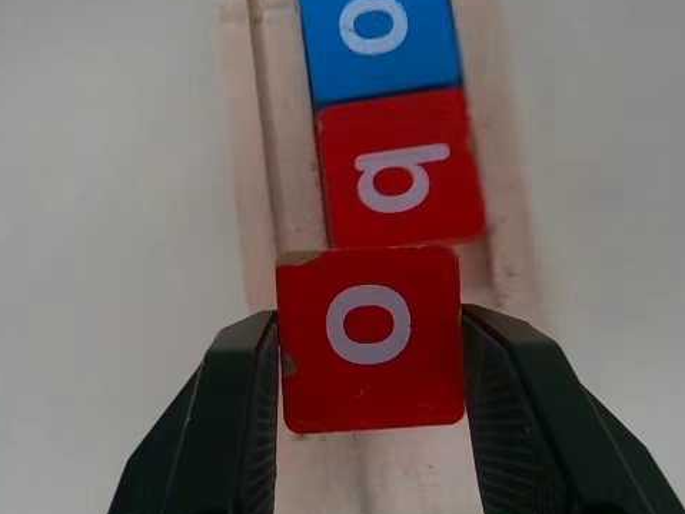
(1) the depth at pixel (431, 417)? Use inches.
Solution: Roughly 4 in from the viewpoint.
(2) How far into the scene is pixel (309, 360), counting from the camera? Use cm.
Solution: The camera is 10 cm from pixel (309, 360).
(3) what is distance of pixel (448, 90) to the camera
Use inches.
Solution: Around 5 in.
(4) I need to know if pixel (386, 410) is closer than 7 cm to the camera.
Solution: No
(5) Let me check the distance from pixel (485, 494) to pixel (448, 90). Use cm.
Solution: My estimate is 8 cm.
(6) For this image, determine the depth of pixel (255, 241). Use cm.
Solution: The depth is 12 cm.
